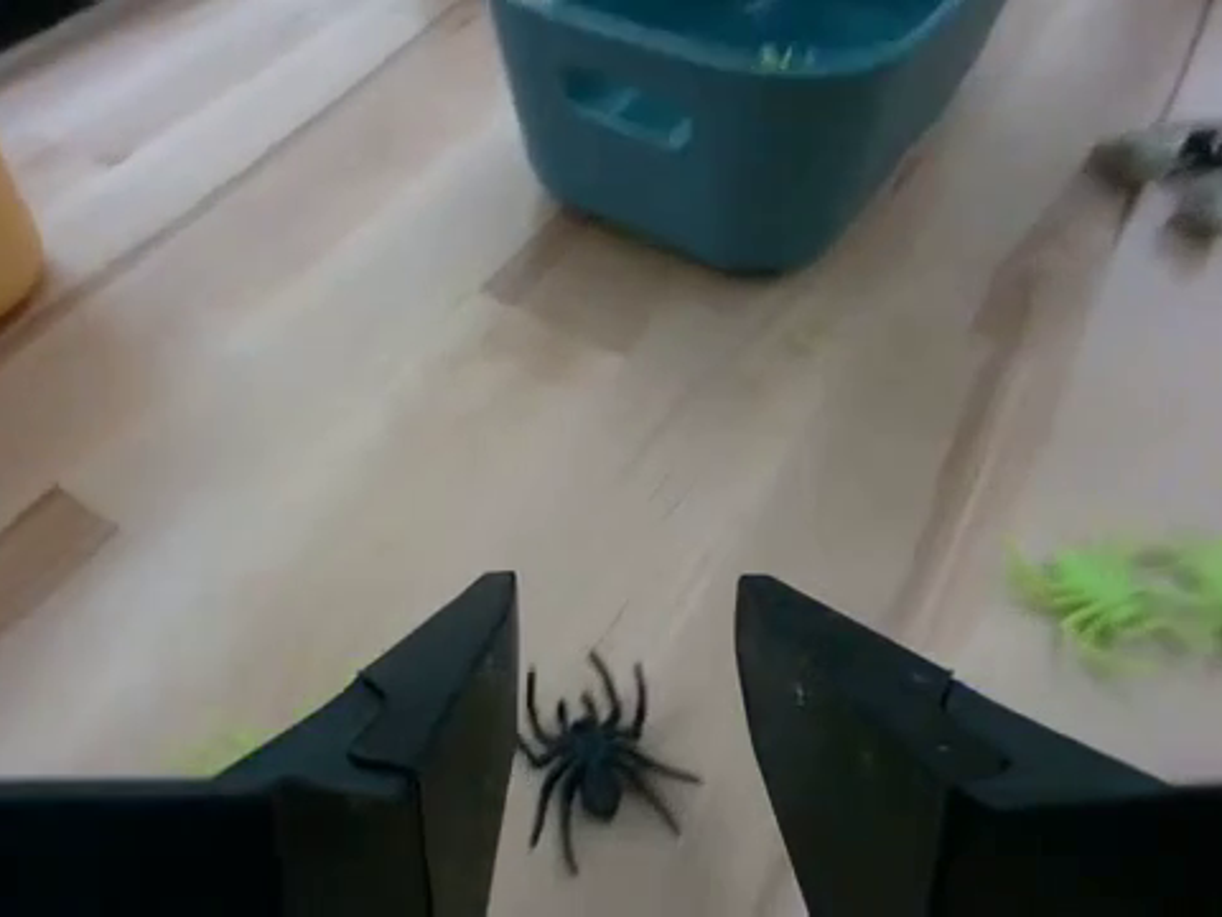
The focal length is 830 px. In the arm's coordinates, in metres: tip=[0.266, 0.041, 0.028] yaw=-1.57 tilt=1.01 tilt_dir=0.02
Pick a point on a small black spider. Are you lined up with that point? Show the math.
Small black spider: pixel (591, 760)
Where the gripper would land if lowered straight down: (619, 720)
Error right in the image ≈ -0.004 m
Error up in the image ≈ -0.007 m
Image right, in the arm's axes = (cos(yaw), sin(yaw)) = (cos(-1.57), sin(-1.57)) = (0.001, -1.000)
Image up, in the arm's axes = (-sin(yaw), cos(yaw)) = (1.000, 0.001)
Move = error right × image right + error up × image up = -0.004 × (0.001, -1.000) + (-0.007) × (1.000, 0.001) = (-0.007, 0.004) m
Target = tip + move = (0.266, 0.041) + (-0.007, 0.004) = (0.259, 0.045) m
Distance to move = √((-0.007)² + 0.004²) = 0.008 m
Lined up (within 0.02 m)? 0.008 < 0.02, so yes
